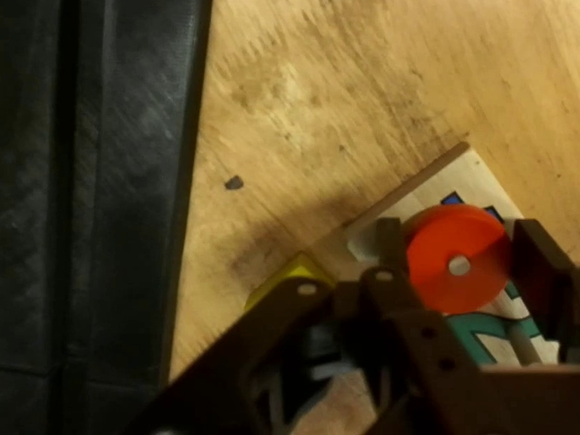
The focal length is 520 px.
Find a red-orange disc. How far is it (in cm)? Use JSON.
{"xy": [459, 236], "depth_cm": 15.8}
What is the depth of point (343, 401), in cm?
20.4
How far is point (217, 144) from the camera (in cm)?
17.3
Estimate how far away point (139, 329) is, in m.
0.176
